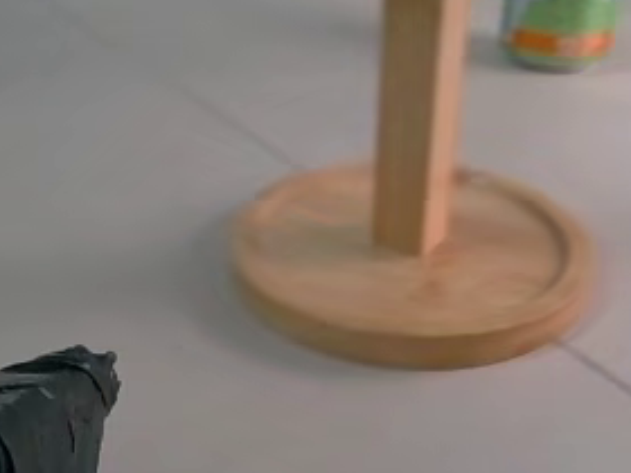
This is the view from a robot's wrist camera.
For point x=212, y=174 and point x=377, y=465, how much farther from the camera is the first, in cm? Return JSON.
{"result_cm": 15}
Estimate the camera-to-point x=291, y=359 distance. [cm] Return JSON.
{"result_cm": 27}
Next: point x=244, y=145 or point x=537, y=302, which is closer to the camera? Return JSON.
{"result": "point x=537, y=302"}
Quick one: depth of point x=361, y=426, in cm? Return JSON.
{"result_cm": 24}
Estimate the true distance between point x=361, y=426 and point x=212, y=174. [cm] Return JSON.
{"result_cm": 17}
